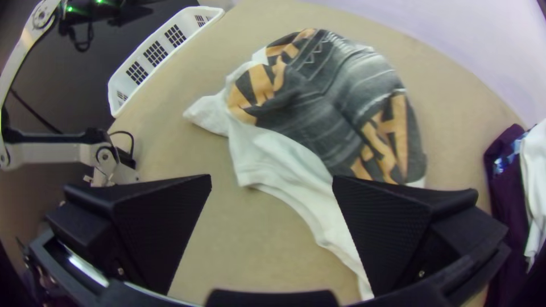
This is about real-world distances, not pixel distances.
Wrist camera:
The distance separating the point at (381,139) and the point at (289,122) is roughly 11.4 centimeters.
Measured point to point, the point at (162,139) and the point at (157,264) are 39.4 centimeters apart.
In this image, the depth of the point at (157,264) is roughly 5.2 centimeters.
